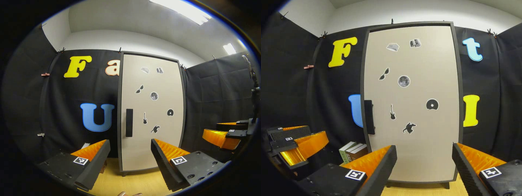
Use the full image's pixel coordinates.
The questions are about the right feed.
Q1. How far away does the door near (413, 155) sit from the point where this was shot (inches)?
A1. about 16.6 inches

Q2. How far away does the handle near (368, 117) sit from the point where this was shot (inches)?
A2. about 17.9 inches

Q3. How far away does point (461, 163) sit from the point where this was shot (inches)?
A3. about 3.5 inches

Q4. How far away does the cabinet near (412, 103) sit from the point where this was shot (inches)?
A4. about 16.4 inches

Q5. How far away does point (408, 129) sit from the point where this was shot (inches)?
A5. about 16.6 inches

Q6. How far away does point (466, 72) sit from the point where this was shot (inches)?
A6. about 32.9 inches

